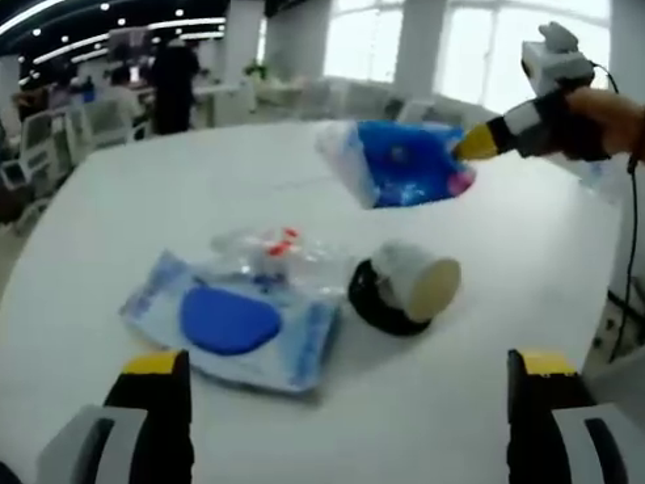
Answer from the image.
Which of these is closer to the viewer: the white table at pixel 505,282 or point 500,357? The nearer one is point 500,357.
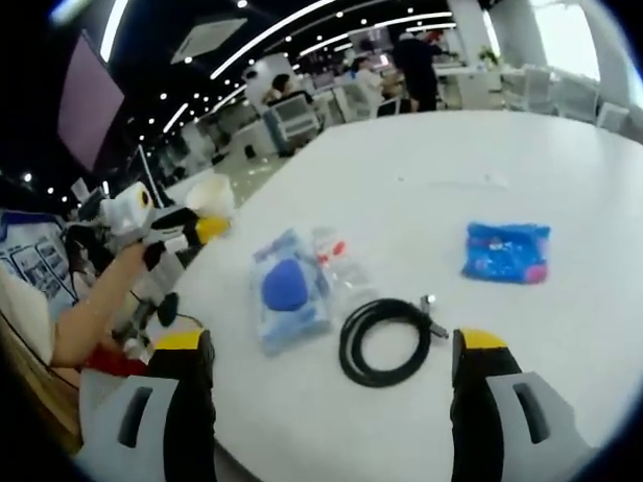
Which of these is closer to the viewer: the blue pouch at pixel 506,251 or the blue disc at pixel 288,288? The nearer one is the blue pouch.
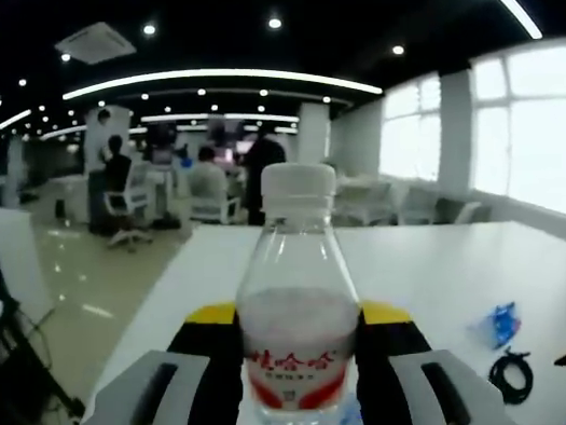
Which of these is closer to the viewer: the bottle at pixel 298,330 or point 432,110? The nearer one is the bottle at pixel 298,330.
